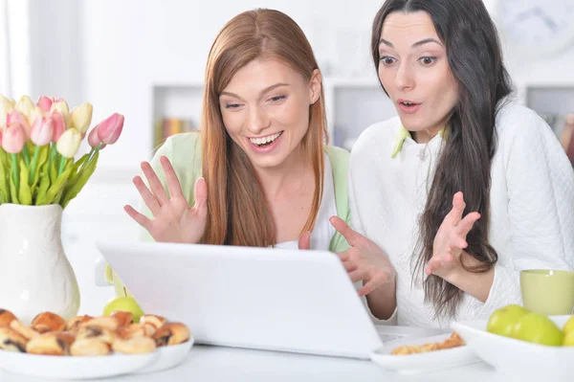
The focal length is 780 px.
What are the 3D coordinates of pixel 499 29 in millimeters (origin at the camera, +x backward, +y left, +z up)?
(-3037, -832, 632)

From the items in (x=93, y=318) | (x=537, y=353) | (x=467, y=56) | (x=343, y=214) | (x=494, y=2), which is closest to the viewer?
(x=537, y=353)

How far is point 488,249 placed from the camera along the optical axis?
1.82 m

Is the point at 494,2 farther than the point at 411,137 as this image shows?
Yes

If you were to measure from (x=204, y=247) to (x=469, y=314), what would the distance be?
913mm

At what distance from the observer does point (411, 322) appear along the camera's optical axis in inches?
76.9

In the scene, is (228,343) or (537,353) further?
(228,343)

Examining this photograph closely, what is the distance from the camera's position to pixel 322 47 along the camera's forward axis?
434cm

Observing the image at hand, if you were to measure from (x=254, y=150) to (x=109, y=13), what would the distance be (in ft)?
9.98

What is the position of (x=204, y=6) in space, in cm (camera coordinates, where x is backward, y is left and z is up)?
(-455, 48, 108)

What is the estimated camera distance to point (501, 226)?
6.01 feet

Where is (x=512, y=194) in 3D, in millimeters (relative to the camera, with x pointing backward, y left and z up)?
(-1791, -519, -9)

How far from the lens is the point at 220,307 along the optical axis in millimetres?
1258

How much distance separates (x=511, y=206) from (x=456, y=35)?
411mm

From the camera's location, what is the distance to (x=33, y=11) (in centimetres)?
444

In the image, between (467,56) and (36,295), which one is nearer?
(36,295)

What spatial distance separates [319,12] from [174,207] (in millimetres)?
2852

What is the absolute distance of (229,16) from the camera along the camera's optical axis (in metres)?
4.53

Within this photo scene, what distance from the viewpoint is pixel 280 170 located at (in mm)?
2152

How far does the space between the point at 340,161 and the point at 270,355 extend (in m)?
1.01

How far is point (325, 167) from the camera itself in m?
2.19

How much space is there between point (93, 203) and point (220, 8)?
135cm

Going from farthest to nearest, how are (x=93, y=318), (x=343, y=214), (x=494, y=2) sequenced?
1. (x=494, y=2)
2. (x=343, y=214)
3. (x=93, y=318)
